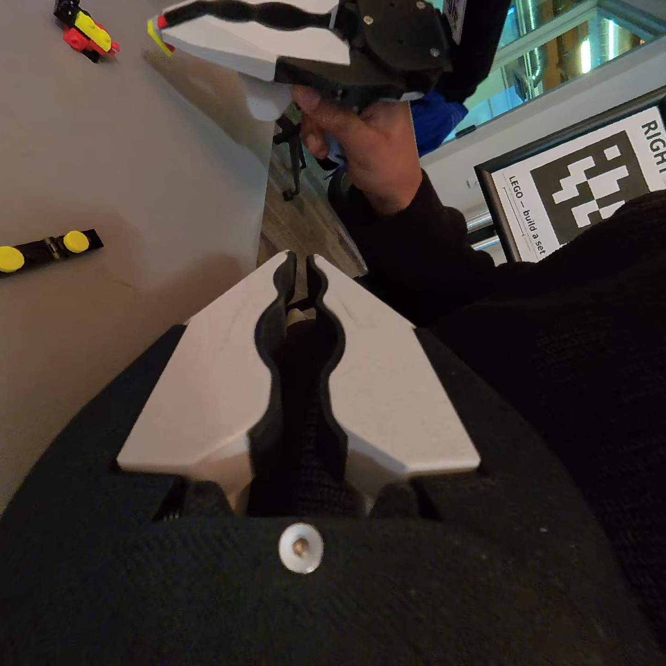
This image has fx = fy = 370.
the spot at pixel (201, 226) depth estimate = 0.213 m.
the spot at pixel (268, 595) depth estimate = 0.049 m.
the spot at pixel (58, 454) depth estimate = 0.065 m.
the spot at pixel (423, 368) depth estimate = 0.087 m.
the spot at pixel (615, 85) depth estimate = 2.384 m.
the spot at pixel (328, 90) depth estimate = 0.191 m.
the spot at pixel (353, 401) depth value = 0.078 m.
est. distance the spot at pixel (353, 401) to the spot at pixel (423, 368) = 0.019 m.
